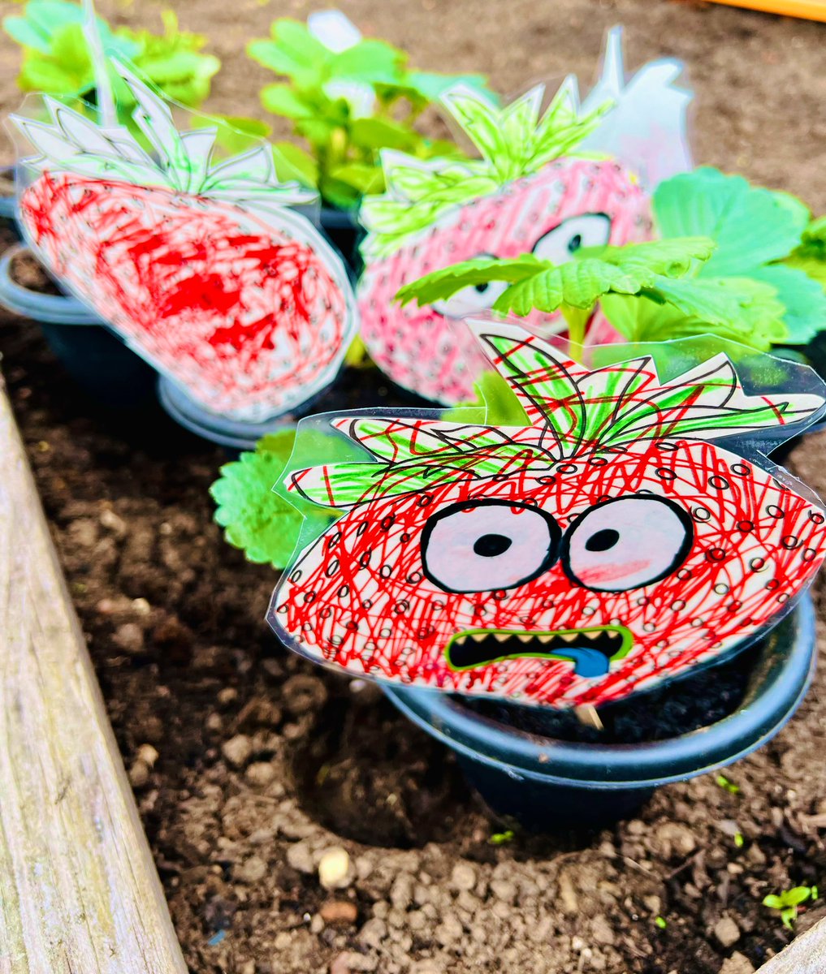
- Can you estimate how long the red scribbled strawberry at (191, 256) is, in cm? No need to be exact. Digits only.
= 15
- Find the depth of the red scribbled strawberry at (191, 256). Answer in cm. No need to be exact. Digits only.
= 46
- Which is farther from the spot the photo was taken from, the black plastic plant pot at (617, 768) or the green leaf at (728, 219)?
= green leaf
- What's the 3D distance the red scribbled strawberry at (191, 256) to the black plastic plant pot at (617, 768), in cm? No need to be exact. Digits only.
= 23
